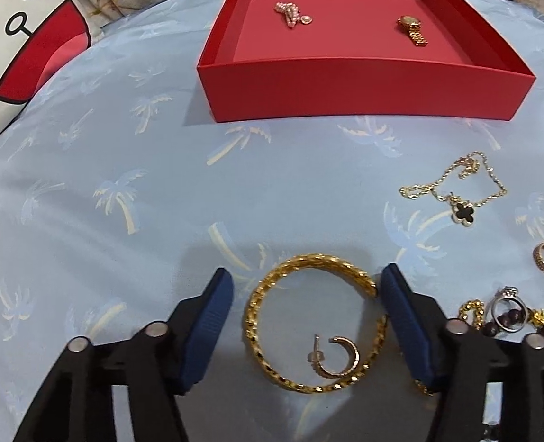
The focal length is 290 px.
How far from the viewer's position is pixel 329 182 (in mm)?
154

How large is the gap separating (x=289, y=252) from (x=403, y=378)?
76mm

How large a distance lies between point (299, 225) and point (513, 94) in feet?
0.61

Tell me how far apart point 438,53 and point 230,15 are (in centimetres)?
20.2

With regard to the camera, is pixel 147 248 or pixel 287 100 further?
pixel 287 100

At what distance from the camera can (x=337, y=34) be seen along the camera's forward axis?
0.23 meters

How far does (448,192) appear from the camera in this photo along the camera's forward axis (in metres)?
0.14

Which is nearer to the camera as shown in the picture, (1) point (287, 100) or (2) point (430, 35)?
(1) point (287, 100)

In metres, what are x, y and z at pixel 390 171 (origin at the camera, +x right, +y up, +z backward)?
(0.067, 0.027, -0.154)

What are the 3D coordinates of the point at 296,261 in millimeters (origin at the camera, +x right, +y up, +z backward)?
(11, -18, -128)

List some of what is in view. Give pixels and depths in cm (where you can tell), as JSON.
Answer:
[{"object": "small gold hoop earring", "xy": [338, 358]}, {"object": "pale blue cloth", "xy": [115, 195], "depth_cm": 16.8}, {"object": "red tray", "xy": [366, 95], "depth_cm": 16.7}, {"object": "gold bangle", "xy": [312, 325]}, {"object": "small gold watch", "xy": [411, 29], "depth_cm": 21.9}]

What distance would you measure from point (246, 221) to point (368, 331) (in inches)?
3.09

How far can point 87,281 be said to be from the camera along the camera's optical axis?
0.445 feet

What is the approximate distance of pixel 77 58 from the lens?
0.28 metres

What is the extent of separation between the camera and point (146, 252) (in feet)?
0.47

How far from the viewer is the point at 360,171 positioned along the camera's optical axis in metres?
0.16

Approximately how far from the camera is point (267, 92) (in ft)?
0.55

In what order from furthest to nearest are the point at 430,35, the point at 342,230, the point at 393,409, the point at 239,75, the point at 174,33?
1. the point at 174,33
2. the point at 430,35
3. the point at 239,75
4. the point at 342,230
5. the point at 393,409
